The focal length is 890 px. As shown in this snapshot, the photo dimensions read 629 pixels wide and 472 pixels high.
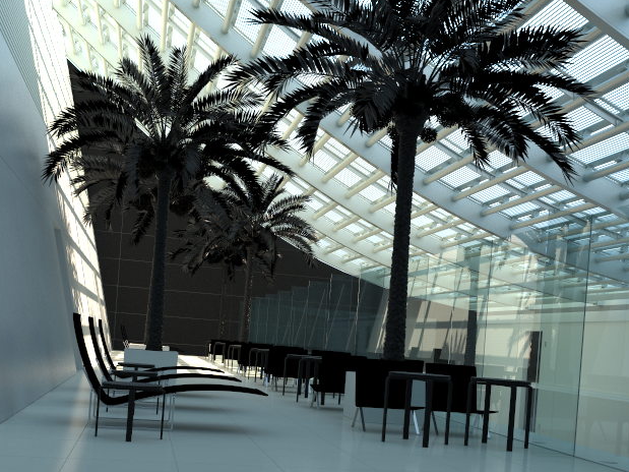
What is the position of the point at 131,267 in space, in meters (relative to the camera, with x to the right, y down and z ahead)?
(-8.45, 1.49, 41.78)

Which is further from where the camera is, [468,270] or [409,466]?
[468,270]

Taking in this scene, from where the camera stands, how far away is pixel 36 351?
12.6 metres

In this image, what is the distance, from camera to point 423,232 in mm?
30521

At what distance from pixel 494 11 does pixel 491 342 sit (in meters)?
4.50

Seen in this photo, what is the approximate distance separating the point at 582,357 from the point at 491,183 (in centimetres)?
1334

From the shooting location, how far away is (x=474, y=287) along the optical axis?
40.2ft

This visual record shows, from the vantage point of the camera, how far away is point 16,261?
12174 mm

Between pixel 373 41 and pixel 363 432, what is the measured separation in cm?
544

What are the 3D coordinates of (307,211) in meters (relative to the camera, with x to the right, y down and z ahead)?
(-0.27, -0.98, 36.83)

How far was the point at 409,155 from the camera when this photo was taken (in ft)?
42.0

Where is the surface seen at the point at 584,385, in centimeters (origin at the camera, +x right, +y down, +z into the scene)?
(290, 159, 925)

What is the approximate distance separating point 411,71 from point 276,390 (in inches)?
322

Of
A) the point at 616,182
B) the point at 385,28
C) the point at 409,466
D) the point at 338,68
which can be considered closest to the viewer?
the point at 409,466

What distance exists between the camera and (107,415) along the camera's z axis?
10334 mm

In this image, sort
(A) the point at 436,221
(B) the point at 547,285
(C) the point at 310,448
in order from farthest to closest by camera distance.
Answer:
(A) the point at 436,221 → (B) the point at 547,285 → (C) the point at 310,448

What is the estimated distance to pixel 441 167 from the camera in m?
23.6

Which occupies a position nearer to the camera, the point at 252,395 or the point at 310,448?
the point at 310,448

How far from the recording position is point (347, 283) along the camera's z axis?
67.7 feet

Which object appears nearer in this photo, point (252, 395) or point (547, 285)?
point (547, 285)

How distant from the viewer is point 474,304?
40.1ft

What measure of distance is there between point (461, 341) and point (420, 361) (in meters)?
1.70

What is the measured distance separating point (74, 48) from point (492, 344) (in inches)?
1306
